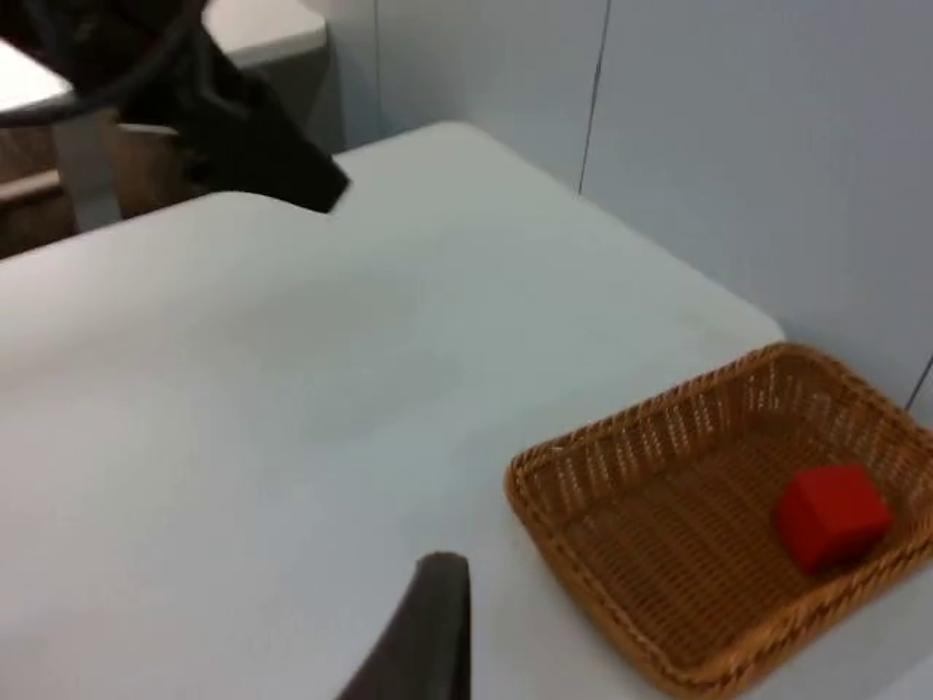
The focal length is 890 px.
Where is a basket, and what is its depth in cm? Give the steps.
Pixel: (642, 554)
Endpoints: (665, 392), (830, 627)
Apparent size = √((830 - 665)² + (627 - 392)²) = 287 px
Physical size ≈ 19.3 cm
Depth = focal length · physical size / apparent size = 890 · 19.3 / 287 = 59.9 cm
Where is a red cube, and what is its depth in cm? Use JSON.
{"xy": [830, 514], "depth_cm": 57.4}
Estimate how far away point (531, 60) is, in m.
0.983
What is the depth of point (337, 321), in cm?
80.1
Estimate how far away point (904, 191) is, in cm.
67.9
